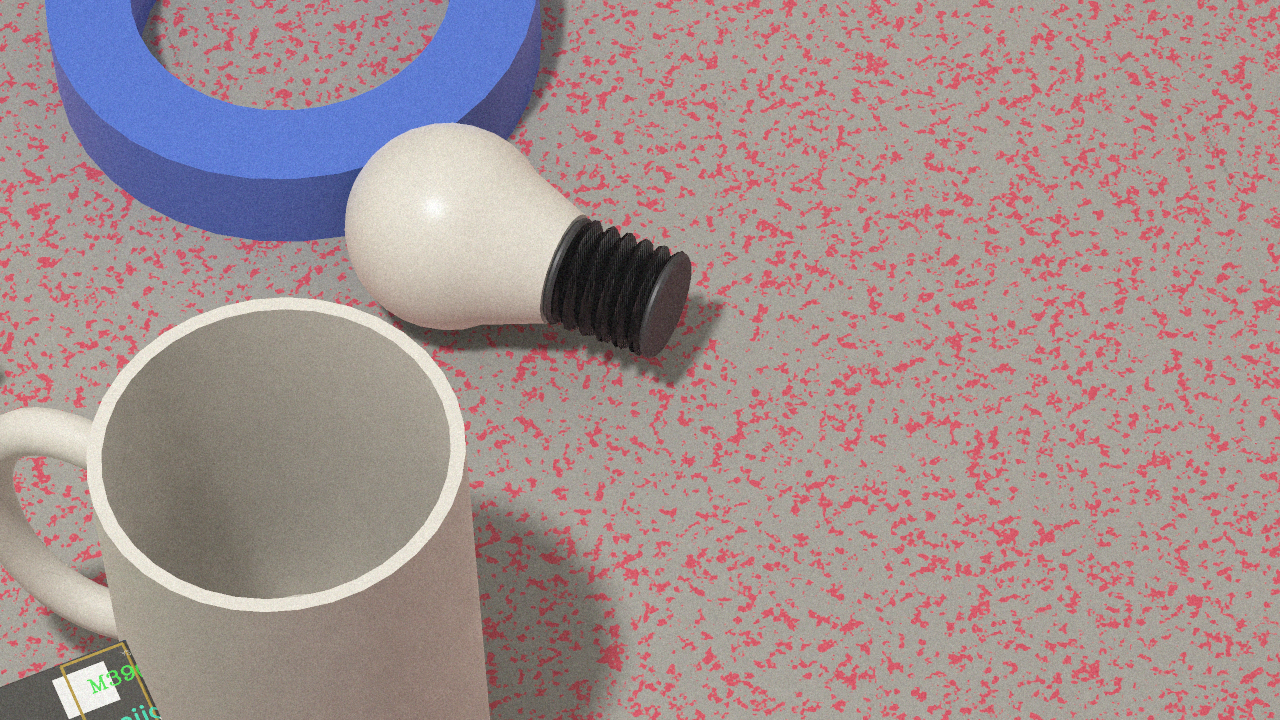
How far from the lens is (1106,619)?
3.700 ft

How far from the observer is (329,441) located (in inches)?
42.59

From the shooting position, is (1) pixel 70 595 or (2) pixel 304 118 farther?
(2) pixel 304 118

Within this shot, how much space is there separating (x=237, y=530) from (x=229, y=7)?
177 millimetres

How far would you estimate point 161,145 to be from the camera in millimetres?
1179

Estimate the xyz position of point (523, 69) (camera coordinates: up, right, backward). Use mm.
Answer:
(68, -27, -1201)

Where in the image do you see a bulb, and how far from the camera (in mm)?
[501, 245], 1143 mm

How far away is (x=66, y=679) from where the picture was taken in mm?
914

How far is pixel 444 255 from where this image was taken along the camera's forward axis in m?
1.142

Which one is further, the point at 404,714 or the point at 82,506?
the point at 82,506

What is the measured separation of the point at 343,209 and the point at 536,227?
6.0 centimetres

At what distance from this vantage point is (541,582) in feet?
3.729

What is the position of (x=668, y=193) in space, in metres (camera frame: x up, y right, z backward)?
(0.039, 0.007, -1.198)

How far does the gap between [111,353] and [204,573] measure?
0.283 feet

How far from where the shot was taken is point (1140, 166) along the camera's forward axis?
3.935ft

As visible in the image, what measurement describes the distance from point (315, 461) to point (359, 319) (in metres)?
0.057

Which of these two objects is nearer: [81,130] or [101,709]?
[101,709]

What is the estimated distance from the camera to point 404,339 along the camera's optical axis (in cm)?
103.9
